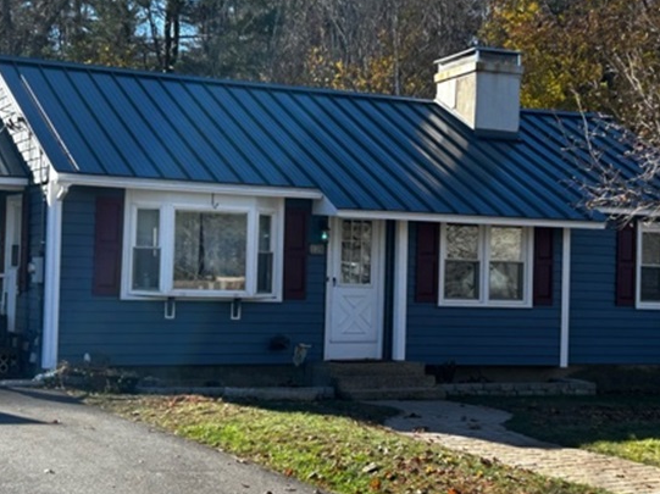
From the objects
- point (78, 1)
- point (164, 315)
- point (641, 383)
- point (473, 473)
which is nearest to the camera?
point (473, 473)

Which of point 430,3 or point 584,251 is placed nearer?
point 584,251

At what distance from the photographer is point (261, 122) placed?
19.5 metres

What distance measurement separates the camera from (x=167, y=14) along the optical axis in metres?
36.3

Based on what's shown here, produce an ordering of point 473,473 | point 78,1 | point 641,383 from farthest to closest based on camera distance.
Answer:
point 78,1 → point 641,383 → point 473,473

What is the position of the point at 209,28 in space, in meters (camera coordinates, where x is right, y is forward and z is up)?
(-3.51, 36.61, 6.34)

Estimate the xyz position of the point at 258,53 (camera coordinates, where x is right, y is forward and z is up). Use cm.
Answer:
(-212, 3722, 572)

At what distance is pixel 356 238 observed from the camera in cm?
1857

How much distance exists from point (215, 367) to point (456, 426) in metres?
4.30

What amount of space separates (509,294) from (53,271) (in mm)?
7010

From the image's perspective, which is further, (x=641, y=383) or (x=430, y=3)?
(x=430, y=3)

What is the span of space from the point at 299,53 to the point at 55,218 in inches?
866

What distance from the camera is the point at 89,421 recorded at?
1312 centimetres

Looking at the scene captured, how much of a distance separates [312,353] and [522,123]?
676 cm

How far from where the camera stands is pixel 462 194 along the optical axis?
18972mm

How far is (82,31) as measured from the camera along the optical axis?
118 ft

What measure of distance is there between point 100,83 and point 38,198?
101 inches

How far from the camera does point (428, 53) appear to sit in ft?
118

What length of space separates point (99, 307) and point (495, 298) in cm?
613

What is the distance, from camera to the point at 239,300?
17.5 meters

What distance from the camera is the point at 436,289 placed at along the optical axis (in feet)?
61.5

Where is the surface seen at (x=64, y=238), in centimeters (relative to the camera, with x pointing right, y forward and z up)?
(-346, 1642, 11)

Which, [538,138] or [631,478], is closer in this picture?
[631,478]
